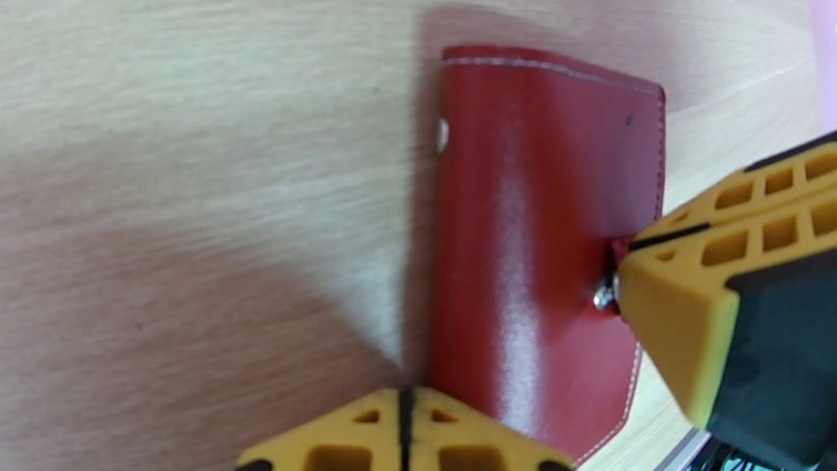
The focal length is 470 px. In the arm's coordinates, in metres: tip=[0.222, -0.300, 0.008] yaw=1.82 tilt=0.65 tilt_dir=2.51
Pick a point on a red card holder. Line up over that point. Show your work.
Red card holder: at (552, 162)
Spot straight below the gripper: (399, 399)
Offset right in the image: about 0.024 m
Offset up in the image: about 0.051 m
Image right, in the arm's axes = (cos(yaw), sin(yaw)) = (cos(1.82), sin(1.82)) = (-0.247, 0.969)
Image up, in the arm's axes = (-sin(yaw), cos(yaw)) = (-0.969, -0.247)
Move = offset right * image right + offset up * image up = 0.024 * (-0.247, 0.969) + 0.051 * (-0.969, -0.247) = (-0.055, 0.011) m
Goal = tip + move = (0.222, -0.300) + (-0.055, 0.011) = (0.167, -0.289) m
Distance to move = sqrt((-0.055)^2 + 0.011^2) = 0.056 m
Lined up to begin with (within 0.02 m)? 0.056 >= 0.02, so no
